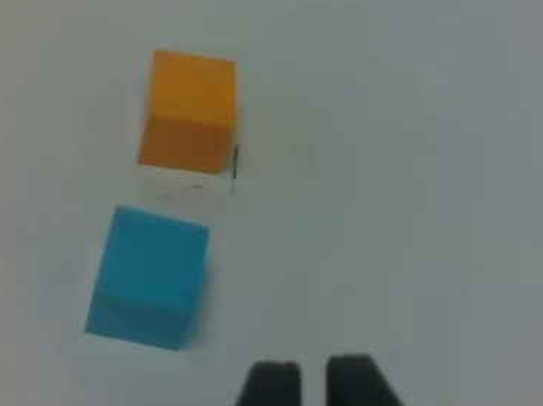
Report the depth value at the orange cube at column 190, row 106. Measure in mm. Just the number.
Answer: 407
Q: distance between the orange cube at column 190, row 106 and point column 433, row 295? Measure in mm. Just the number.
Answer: 151
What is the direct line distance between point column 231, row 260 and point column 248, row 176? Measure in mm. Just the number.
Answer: 51
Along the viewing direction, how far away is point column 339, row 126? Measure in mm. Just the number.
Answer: 488
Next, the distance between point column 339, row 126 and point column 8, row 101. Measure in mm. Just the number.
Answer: 174
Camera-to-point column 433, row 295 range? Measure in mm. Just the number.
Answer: 441
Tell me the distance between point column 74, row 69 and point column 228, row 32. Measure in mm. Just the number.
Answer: 94
